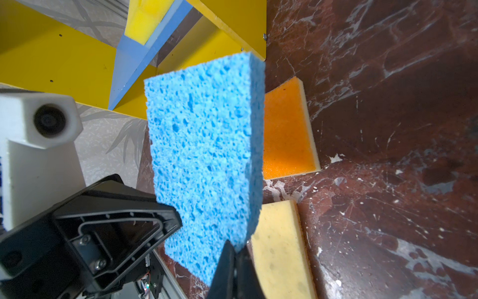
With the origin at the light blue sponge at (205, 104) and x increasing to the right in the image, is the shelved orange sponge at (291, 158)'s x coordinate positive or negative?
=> Positive
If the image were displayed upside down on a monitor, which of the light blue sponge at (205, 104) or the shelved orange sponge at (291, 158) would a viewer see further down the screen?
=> The light blue sponge
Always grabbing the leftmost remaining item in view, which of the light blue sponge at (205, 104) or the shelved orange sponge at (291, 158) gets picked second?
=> The shelved orange sponge
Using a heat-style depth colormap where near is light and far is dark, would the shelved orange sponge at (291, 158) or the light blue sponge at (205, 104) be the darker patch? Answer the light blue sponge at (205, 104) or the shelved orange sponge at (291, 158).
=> The shelved orange sponge
